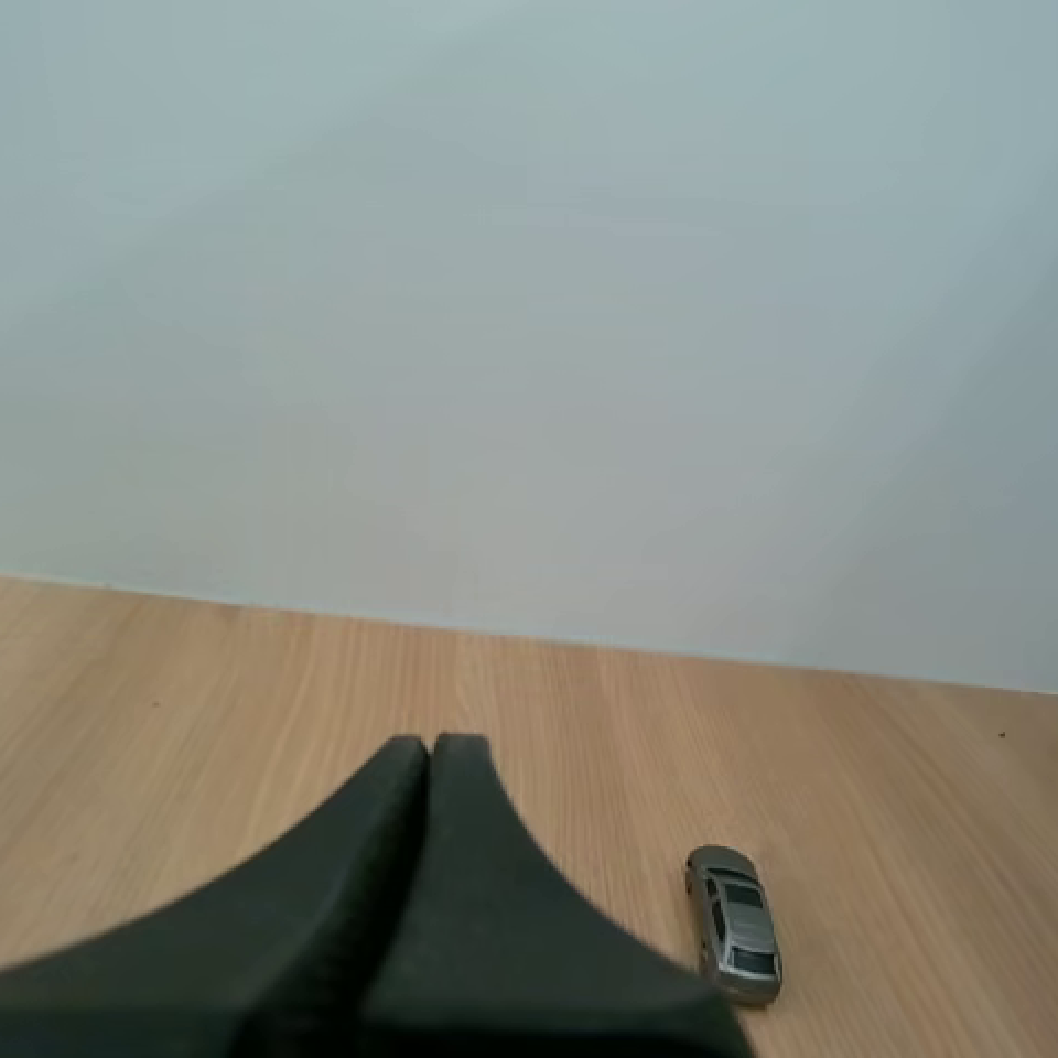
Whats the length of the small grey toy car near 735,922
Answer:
Looks like 6.1 centimetres.
